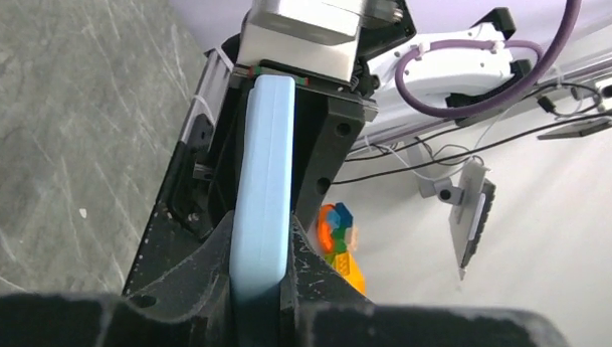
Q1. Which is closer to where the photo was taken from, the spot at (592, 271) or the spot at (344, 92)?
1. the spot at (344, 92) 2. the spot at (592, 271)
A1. 1

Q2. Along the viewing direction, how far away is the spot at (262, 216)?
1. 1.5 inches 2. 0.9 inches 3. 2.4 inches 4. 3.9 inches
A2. 4

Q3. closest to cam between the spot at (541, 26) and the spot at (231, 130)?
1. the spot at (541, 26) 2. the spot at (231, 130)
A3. 2

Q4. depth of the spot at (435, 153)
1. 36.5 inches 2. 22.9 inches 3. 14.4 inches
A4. 1

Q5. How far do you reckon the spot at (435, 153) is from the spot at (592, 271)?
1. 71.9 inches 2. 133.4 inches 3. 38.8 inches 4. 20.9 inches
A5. 3

